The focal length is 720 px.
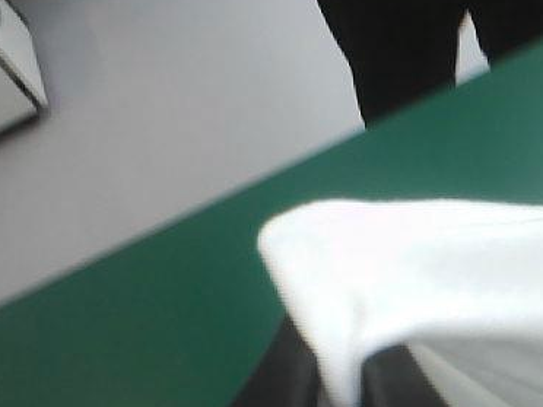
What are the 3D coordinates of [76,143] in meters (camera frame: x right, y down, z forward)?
(-0.568, -0.178, 2.181)

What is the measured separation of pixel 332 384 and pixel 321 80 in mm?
1882

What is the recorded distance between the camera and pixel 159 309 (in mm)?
642

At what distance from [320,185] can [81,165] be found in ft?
5.155

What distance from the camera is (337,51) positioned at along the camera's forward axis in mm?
1989

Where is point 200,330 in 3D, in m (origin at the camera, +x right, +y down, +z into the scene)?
(-0.058, 0.106, 0.614)

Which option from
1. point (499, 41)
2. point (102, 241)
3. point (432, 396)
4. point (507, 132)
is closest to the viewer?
point (432, 396)

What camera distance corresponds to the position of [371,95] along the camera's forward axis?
1.023 metres

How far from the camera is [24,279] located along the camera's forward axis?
192.9 centimetres

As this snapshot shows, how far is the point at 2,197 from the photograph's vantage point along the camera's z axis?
2154 mm

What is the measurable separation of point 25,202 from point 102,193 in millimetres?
250

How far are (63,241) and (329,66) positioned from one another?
84.5 cm

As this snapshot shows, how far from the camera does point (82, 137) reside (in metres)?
2.186

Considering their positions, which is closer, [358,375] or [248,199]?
[358,375]

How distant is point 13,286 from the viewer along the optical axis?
1924 millimetres

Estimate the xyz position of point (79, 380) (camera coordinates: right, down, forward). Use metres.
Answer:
(-0.158, 0.147, 0.629)

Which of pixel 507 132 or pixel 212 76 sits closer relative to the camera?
pixel 507 132

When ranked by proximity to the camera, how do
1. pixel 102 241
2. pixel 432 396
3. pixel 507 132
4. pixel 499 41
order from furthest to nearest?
pixel 102 241, pixel 499 41, pixel 507 132, pixel 432 396

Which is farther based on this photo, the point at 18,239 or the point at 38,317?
the point at 18,239

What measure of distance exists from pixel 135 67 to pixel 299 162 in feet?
5.610

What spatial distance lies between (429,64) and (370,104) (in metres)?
0.124

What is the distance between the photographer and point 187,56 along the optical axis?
2224mm

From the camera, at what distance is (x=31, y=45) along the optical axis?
8.101 ft
